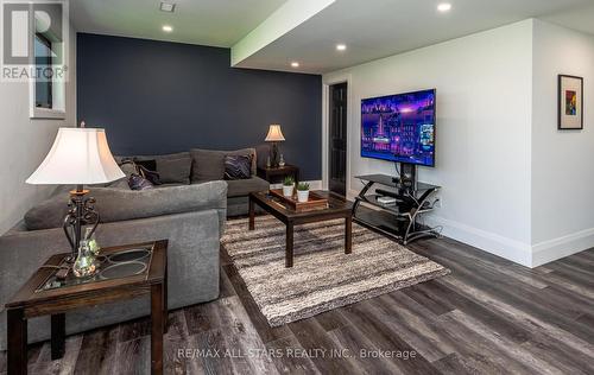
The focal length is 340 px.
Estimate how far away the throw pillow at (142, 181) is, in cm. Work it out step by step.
Edge pixels: (128, 183), (152, 183)
True size ≈ 22.9 cm
Size in pixels = 152 - 128 = 24 px
Depth = focal length * true size / size in pixels = 340 * 22.9 / 24 = 324.4 cm
